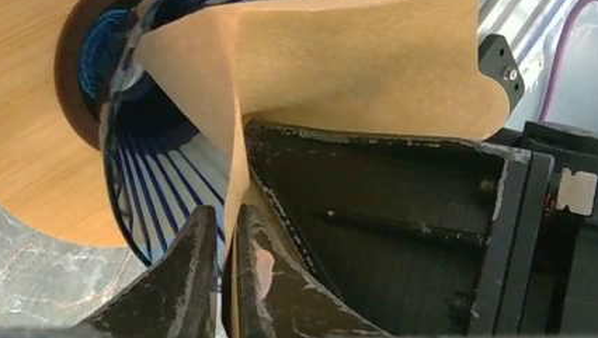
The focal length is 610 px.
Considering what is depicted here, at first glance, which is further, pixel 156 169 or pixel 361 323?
pixel 156 169

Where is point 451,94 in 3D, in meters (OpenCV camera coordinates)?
(0.039, -0.019, 0.162)

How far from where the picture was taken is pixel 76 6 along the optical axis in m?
0.17

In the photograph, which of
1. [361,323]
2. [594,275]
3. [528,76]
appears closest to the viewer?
[361,323]

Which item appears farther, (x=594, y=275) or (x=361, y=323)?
(x=594, y=275)

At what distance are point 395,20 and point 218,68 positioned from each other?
0.141ft

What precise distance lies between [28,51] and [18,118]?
19mm

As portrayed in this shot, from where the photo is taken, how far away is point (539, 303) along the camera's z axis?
0.468ft

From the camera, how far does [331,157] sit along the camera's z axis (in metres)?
0.17

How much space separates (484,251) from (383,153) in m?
0.04

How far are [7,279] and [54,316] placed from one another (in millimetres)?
34

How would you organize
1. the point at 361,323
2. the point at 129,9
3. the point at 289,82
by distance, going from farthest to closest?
the point at 129,9 > the point at 289,82 > the point at 361,323

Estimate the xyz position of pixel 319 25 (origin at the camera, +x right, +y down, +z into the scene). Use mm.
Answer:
(4, -33, 141)

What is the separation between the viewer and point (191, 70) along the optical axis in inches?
5.55

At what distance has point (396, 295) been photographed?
0.512 ft

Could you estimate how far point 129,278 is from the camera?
12.95 inches

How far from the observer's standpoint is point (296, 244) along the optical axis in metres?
0.17

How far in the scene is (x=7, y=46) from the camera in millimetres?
156

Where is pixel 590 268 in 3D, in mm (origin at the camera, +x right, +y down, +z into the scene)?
(60, 20, 133)

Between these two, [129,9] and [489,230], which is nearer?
[489,230]

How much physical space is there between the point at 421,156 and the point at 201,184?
59 mm

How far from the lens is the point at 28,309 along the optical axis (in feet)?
0.97

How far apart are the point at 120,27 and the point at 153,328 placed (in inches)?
4.84
